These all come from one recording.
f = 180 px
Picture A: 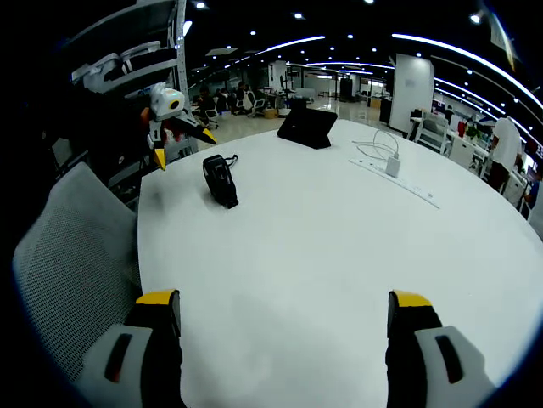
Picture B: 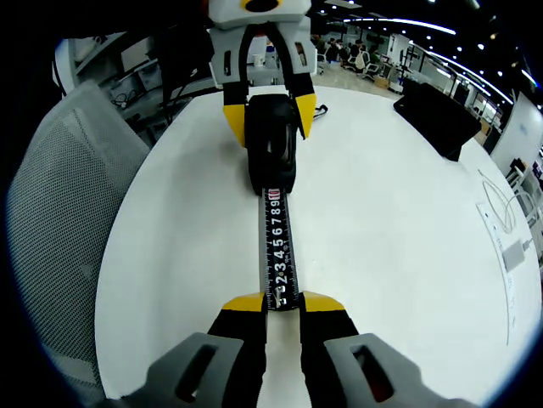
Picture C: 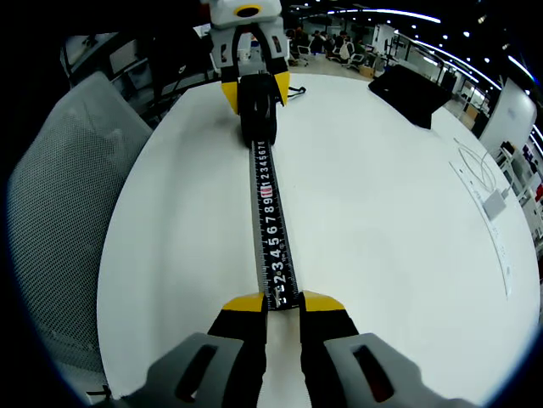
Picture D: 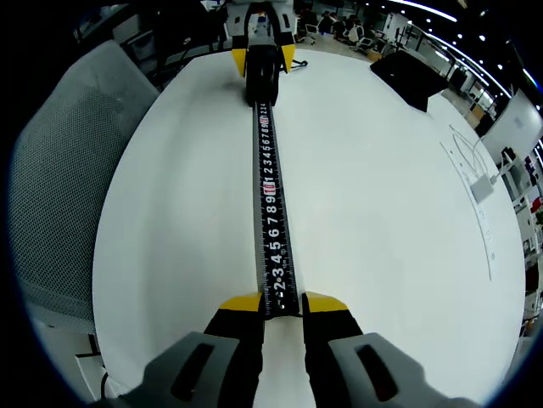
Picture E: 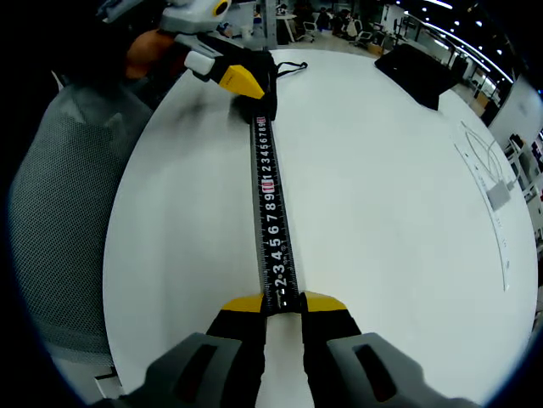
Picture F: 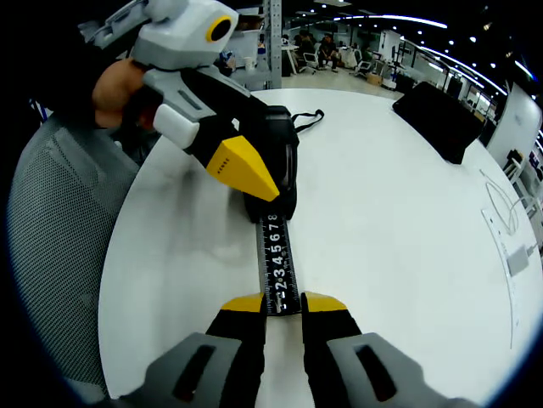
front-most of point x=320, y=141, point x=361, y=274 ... point x=361, y=274
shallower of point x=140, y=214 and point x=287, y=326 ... point x=287, y=326
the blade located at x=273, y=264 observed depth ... 123 mm
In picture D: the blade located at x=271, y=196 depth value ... 153 mm
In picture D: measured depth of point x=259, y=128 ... 190 mm
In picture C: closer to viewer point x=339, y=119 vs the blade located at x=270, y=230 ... the blade located at x=270, y=230
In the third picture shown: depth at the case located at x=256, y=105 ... 179 mm
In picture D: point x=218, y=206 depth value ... 158 mm
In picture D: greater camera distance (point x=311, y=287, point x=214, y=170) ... point x=214, y=170
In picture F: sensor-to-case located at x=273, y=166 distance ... 126 mm
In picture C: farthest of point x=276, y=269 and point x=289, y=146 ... point x=289, y=146
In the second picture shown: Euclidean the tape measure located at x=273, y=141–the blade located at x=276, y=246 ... 84 mm
